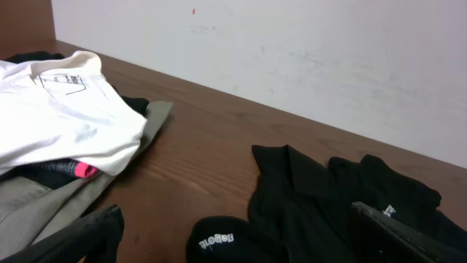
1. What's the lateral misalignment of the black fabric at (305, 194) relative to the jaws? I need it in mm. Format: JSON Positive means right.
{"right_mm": 105}
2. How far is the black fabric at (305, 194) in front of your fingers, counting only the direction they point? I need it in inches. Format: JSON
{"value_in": 8.1}
